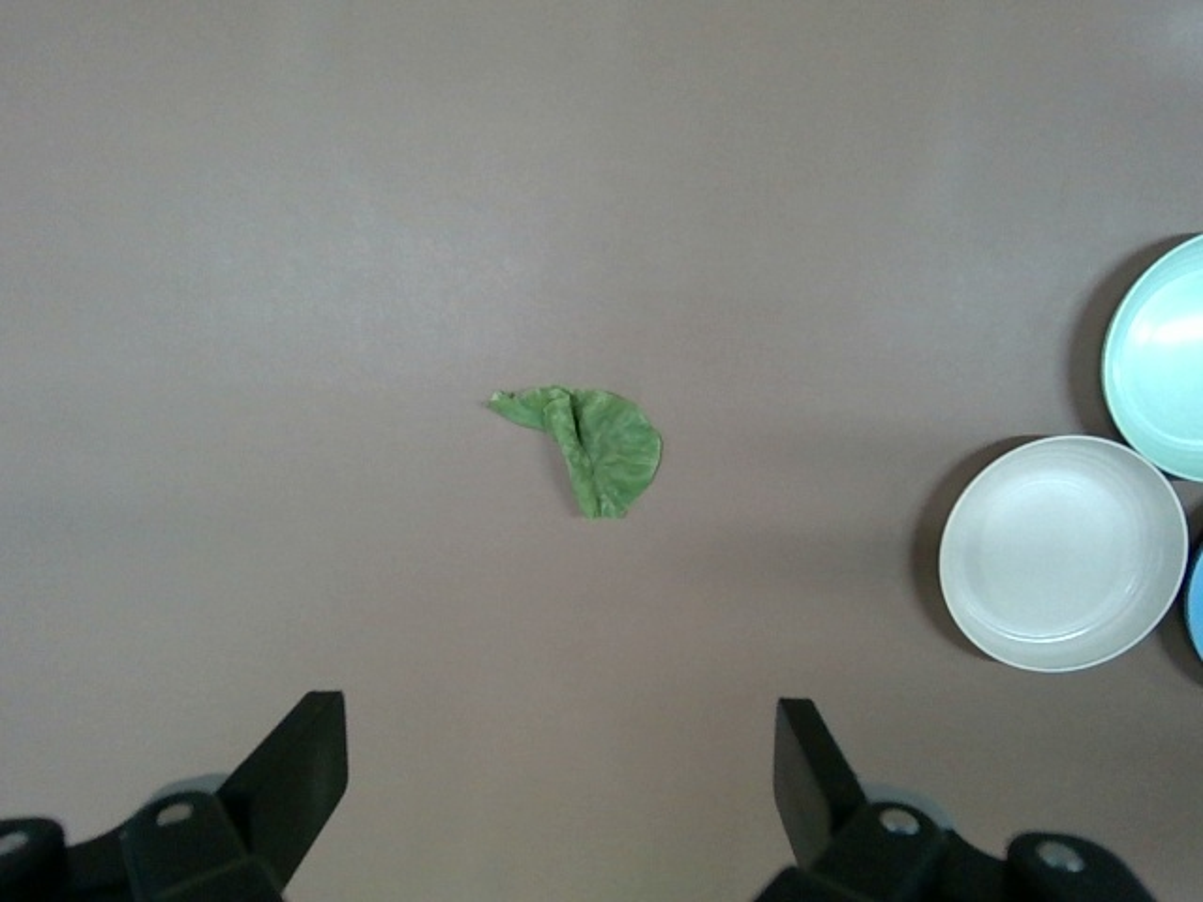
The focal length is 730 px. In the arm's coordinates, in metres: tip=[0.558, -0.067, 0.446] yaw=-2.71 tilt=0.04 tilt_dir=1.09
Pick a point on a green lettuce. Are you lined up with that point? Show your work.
Green lettuce: at (598, 450)
Going straight down, the gripper lands at: (612, 474)
Offset right in the picture ≈ -0.010 m
Offset up in the picture ≈ 0.020 m
Picture right, in the arm's axes = (cos(yaw), sin(yaw)) = (cos(-2.71), sin(-2.71)) = (-0.908, -0.418)
Picture up, in the arm's axes = (-sin(yaw), cos(yaw)) = (0.418, -0.908)
Move = offset right × picture right + offset up × picture up = -0.010 × (-0.908, -0.418) + 0.020 × (0.418, -0.908) = (0.017, -0.014) m
New position = tip + move = (0.558, -0.067) + (0.017, -0.014) = (0.575, -0.081) m
Length of the move = √(0.017² + (-0.014)²) = 0.022 m
Lined up (within 0.02 m)? 0.022 ≥ 0.02, so no
